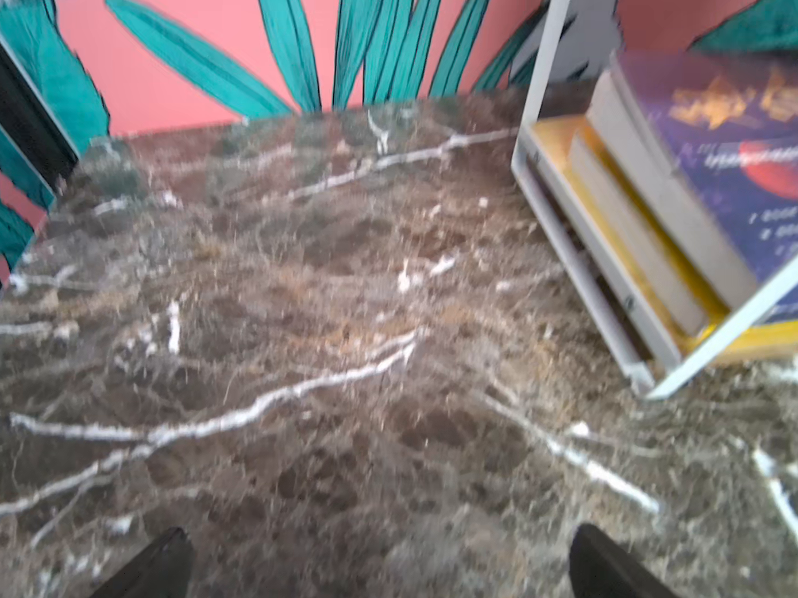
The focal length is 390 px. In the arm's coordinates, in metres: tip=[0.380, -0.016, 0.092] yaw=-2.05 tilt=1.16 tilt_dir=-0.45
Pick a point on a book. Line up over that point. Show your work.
Book: pixel (746, 142)
Where the gripper would land: (391, 592)
Gap right in the picture ≈ 0.177 m
Gap up in the picture ≈ 0.158 m
Picture right, in the arm's axes = (cos(yaw), sin(yaw)) = (cos(-2.05), sin(-2.05)) = (-0.461, -0.887)
Picture up, in the arm's axes = (-sin(yaw), cos(yaw)) = (0.887, -0.461)
Move = gap right × picture right + gap up × picture up = 0.177 × (-0.461, -0.887) + 0.158 × (0.887, -0.461) = (0.059, -0.230) m
New position = tip + move = (0.380, -0.016) + (0.059, -0.230) = (0.439, -0.246) m
Distance to move = √(0.059² + (-0.230)²) = 0.237 m
Lined up before the move (within 0.02 m)? 0.237 ≥ 0.02, so no
